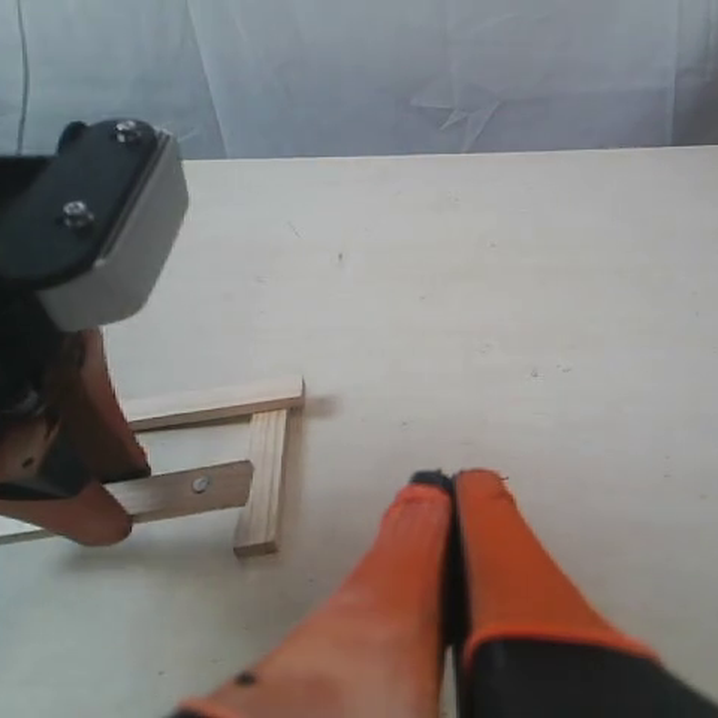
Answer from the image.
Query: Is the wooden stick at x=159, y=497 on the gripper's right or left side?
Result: Should be left.
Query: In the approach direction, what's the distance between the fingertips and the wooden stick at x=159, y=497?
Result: The wooden stick at x=159, y=497: 0.157m.
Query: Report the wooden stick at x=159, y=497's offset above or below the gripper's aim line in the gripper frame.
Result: Move 0.096m down.
